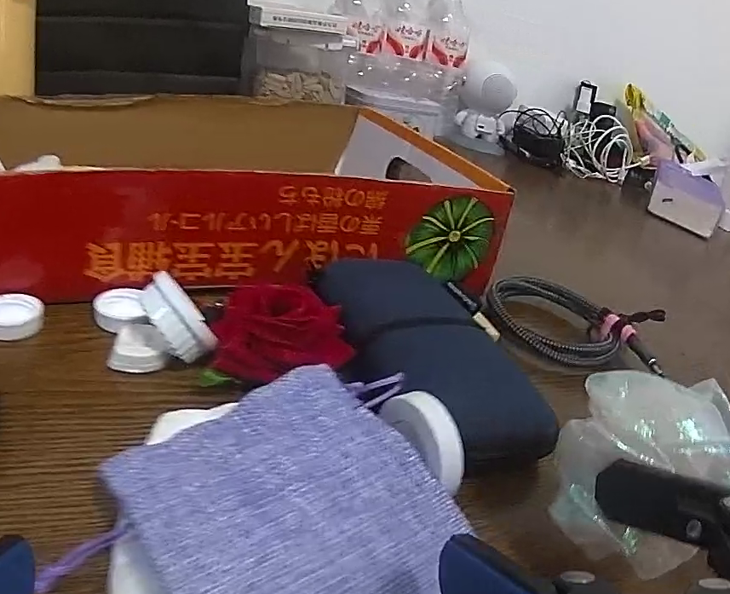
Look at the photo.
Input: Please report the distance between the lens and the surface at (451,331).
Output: Roughly 11.2 in.
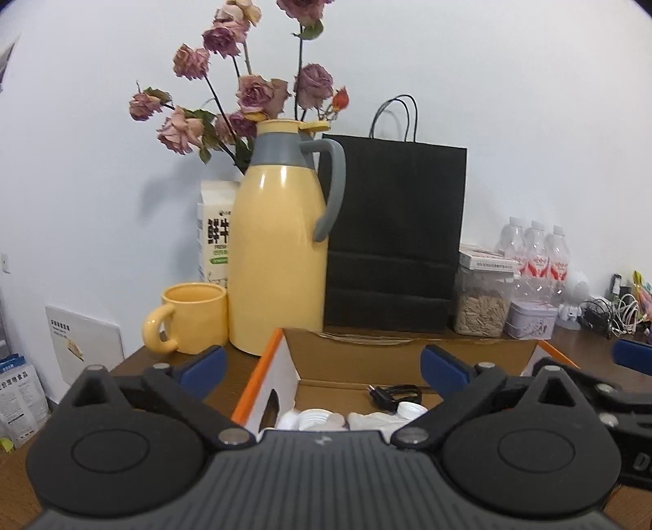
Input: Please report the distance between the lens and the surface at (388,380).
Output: Roughly 13.1 in.
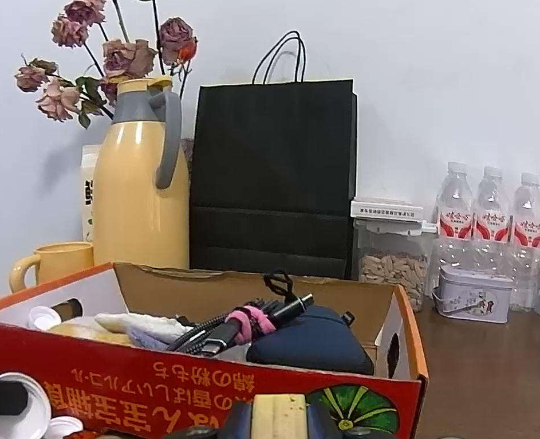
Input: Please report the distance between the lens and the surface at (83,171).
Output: Roughly 25.6 in.
